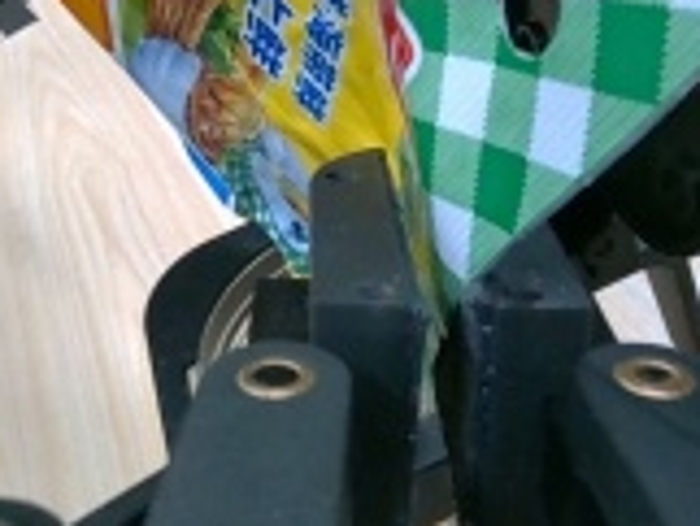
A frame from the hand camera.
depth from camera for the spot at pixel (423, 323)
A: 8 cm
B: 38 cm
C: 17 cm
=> A
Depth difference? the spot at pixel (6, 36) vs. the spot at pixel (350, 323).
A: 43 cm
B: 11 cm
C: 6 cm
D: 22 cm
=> A
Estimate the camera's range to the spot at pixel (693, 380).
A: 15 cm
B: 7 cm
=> B
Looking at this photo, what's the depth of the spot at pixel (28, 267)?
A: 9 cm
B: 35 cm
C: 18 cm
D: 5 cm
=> B
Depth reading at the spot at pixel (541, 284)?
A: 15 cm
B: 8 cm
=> B
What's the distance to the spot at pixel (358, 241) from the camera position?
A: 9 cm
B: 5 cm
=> A
